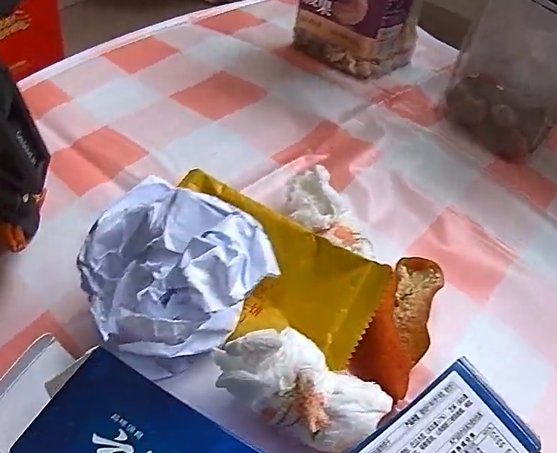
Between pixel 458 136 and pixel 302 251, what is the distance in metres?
0.210

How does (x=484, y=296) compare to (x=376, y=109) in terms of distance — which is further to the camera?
(x=376, y=109)

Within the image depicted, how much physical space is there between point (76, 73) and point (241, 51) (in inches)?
5.97

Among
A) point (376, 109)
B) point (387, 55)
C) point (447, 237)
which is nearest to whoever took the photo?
point (447, 237)

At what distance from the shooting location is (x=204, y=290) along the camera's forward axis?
5.77 inches

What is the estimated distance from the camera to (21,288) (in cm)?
22.7

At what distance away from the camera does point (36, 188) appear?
191 mm

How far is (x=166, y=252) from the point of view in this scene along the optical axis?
173 millimetres

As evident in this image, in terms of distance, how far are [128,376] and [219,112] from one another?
0.232m

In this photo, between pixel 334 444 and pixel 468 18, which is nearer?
pixel 334 444

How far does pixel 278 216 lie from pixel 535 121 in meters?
0.245

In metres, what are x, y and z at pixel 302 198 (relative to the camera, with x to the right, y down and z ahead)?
(0.013, -0.015, 0.253)

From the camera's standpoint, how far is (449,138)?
13.86 inches

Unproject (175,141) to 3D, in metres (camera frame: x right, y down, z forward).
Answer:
(-0.071, -0.061, 0.318)

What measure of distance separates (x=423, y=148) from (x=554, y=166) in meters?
0.133

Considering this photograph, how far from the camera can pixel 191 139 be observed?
320 mm

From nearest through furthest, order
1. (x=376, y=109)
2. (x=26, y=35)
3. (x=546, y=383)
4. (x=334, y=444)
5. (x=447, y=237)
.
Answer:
(x=334, y=444) → (x=546, y=383) → (x=447, y=237) → (x=376, y=109) → (x=26, y=35)

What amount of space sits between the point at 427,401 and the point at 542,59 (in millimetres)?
269

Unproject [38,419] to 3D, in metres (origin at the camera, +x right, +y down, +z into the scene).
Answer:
(-0.090, 0.065, 0.145)

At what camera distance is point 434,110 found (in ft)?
1.233

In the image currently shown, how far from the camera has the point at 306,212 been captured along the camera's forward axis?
0.243 metres

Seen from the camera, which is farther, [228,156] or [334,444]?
[228,156]

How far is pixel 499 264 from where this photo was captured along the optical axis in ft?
0.882
